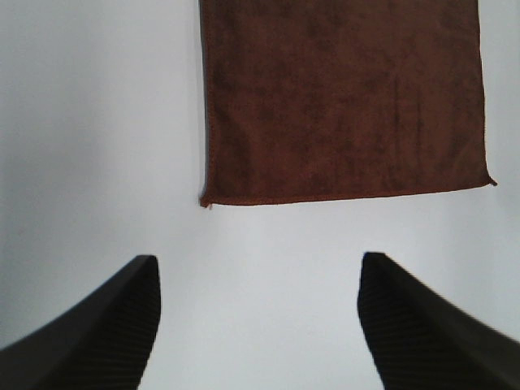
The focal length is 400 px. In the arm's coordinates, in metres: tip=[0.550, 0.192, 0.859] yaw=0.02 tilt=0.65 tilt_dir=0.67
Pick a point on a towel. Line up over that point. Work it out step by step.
Towel: at (341, 97)
Going straight down, the gripper lands at: (137, 233)
Gap right in the picture ≈ 0.162 m
Gap up in the picture ≈ 0.100 m
Picture right, in the arm's axes = (cos(yaw), sin(yaw)) = (cos(0.02), sin(0.02)) = (1.000, 0.020)
Picture up, in the arm's axes = (-sin(yaw), cos(yaw)) = (-0.020, 1.000)
Move = gap right × picture right + gap up × picture up = 0.162 × (1.000, 0.020) + 0.100 × (-0.020, 1.000) = (0.160, 0.103) m
Goal = tip + move = (0.550, 0.192) + (0.160, 0.103) = (0.710, 0.295) m
Distance to move = √(0.160² + 0.103²) = 0.190 m
Lined up to begin with (within 0.02 m)? 0.190 ≥ 0.02, so no
